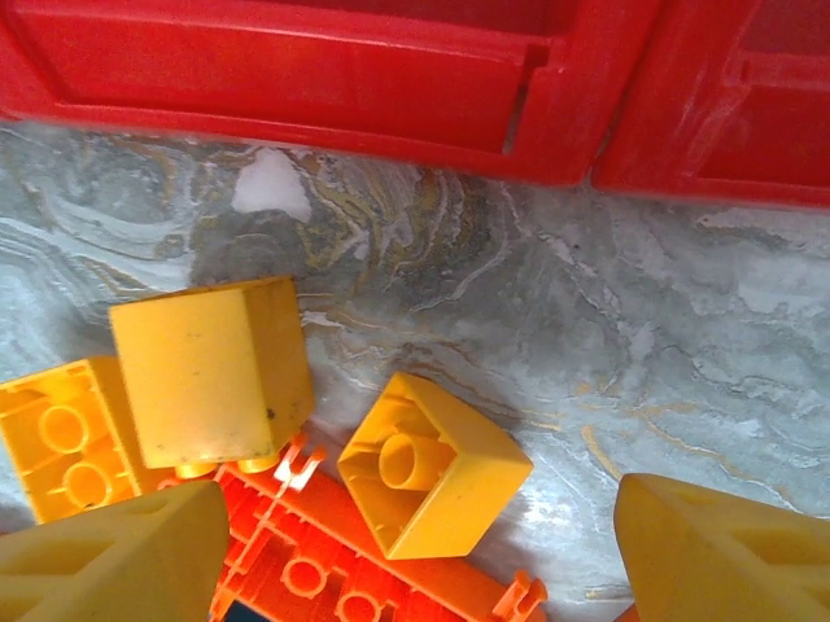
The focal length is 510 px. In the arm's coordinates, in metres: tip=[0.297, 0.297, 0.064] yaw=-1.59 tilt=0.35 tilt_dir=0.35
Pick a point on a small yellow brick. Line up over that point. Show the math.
Small yellow brick: at (431, 483)
Going straight down, the gripper lands at: (434, 456)
Error right in the image ≈ -0.001 m
Error up in the image ≈ -0.006 m
Image right, in the arm's axes = (cos(yaw), sin(yaw)) = (cos(-1.59), sin(-1.59)) = (-0.019, -1.000)
Image up, in the arm's axes = (-sin(yaw), cos(yaw)) = (1.000, -0.019)
Move = error right * image right + error up * image up = -0.001 * (-0.019, -1.000) + (-0.006) * (1.000, -0.019) = (-0.006, 0.001) m
New position = tip + move = (0.297, 0.297) + (-0.006, 0.001) = (0.291, 0.298) m
Length of the move = sqrt((-0.006)^2 + 0.001^2) = 0.006 m
Lined up before the move (within 0.02 m)? 0.006 < 0.02, so yes
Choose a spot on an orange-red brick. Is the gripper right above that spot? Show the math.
Orange-red brick: at (326, 551)
Going straight down, the gripper lands at: (434, 456)
Error right in the image ≈ -0.028 m
Error up in the image ≈ -0.028 m
Image right, in the arm's axes = (cos(yaw), sin(yaw)) = (cos(-1.59), sin(-1.59)) = (-0.019, -1.000)
Image up, in the arm's axes = (-sin(yaw), cos(yaw)) = (1.000, -0.019)
Move = error right * image right + error up * image up = -0.028 * (-0.019, -1.000) + (-0.028) * (1.000, -0.019) = (-0.027, 0.029) m
New position = tip + move = (0.297, 0.297) + (-0.027, 0.029) = (0.270, 0.326) m
Length of the move = sqrt((-0.027)^2 + 0.029^2) = 0.040 m
Lined up (within 0.02 m)? 0.040 >= 0.02, so no
